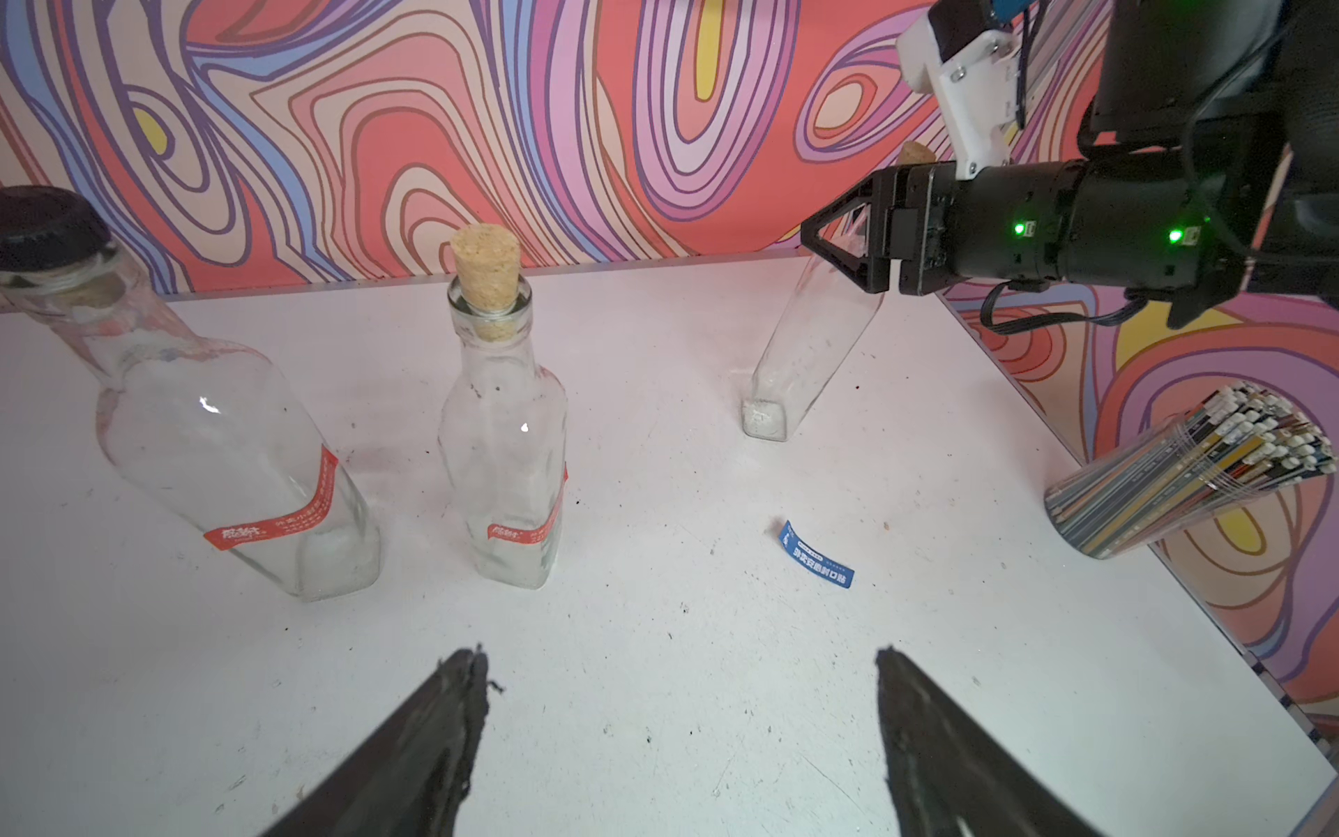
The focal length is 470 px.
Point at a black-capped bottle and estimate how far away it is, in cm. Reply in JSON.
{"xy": [217, 449], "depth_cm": 19.8}
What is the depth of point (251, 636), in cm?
31.3
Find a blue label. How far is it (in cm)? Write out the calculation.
Location: (816, 563)
Edges: (779, 531), (850, 585)
Size in pixels = sqrt((850 - 779)**2 + (585 - 531)**2) = 89 px
Real size ~ 7.6 cm
Distance = focal length * real size / size in pixels = 470 * 7.6 / 89 = 40.1 cm
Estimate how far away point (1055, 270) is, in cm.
24.5
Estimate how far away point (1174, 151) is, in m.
0.208
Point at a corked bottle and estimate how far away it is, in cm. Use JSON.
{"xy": [504, 436], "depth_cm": 21.4}
